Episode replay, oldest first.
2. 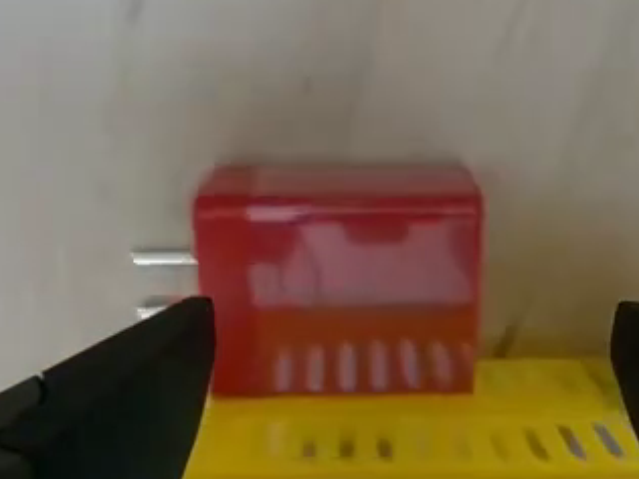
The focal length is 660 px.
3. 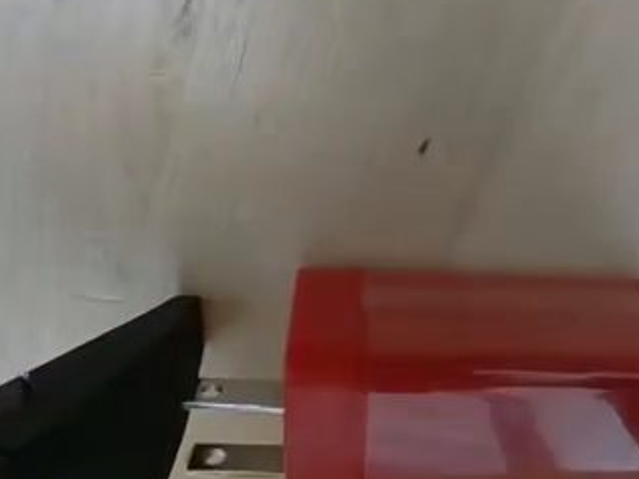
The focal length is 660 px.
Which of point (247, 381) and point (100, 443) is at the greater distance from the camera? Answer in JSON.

{"result": "point (247, 381)"}

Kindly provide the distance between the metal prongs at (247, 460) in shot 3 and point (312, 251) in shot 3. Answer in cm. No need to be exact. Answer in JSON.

{"result_cm": 4}

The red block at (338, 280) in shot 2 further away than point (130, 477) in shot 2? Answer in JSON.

{"result": true}

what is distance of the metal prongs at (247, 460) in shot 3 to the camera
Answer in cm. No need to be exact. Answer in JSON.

{"result_cm": 11}

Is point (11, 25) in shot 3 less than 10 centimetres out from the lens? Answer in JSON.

{"result": true}

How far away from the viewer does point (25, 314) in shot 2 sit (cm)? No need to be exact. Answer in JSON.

{"result_cm": 16}

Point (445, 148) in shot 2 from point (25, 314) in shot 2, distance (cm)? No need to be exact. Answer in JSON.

{"result_cm": 11}

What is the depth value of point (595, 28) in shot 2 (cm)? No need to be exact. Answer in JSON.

{"result_cm": 13}

